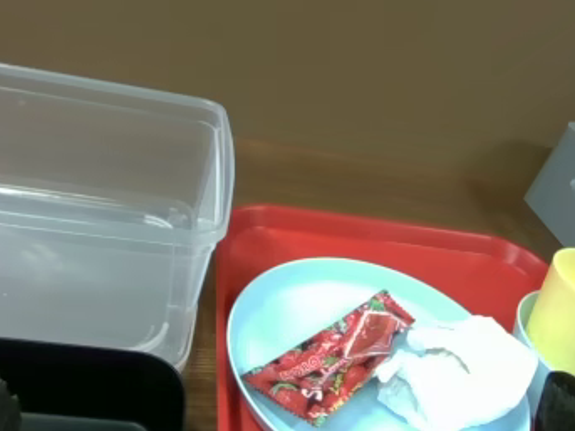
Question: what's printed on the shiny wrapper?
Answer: it has pictures of red strawberries with green leaves, plus some lettering.

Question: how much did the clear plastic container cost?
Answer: i can't tell its price from a photo.

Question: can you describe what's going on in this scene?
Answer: a red tray sits on a brown wooden-looking surface, holding a light blue plate with a red packet and a crumpled white tissue on it. a clear plastic container is on the left, and a yellow cup-like object and part of a grey object are on the right. dark parts that look like the gripper show at the bottom edge.

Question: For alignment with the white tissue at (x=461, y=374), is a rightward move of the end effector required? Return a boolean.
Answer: True

